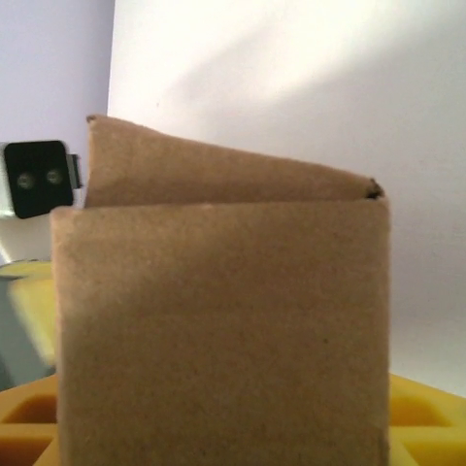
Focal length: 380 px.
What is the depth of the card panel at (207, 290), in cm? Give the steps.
True span: about 4.7 cm
Edge pixels: (56, 290), (389, 290)
Span in pixels = 389 - 56 = 333 px
Depth = focal length * true span / span in pixels = 380 * 4.7 / 333 = 5.4 cm
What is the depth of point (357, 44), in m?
0.198
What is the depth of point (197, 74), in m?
0.360
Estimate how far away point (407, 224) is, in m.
0.171
